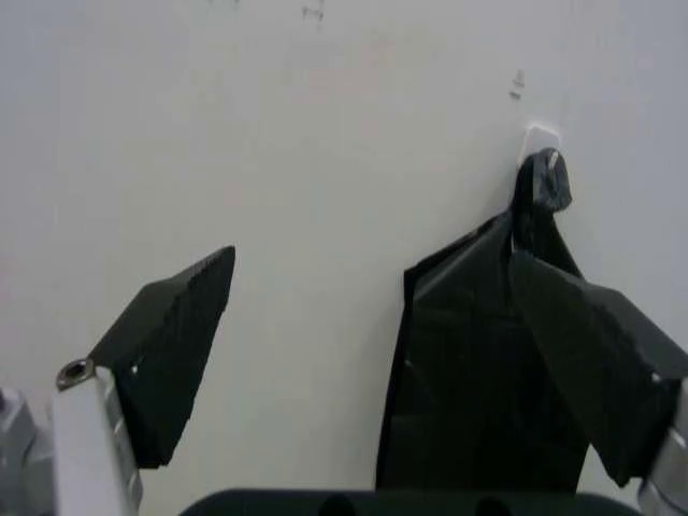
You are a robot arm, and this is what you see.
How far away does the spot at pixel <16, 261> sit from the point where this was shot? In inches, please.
It's about 18 inches away.
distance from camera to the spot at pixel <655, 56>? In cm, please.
Maybe 48 centimetres.
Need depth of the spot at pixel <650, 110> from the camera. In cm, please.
Around 49 centimetres.
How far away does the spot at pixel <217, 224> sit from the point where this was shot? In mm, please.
It's about 476 millimetres away.
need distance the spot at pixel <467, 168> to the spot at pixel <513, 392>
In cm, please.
My estimate is 25 centimetres.
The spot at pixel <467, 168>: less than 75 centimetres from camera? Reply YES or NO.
YES.
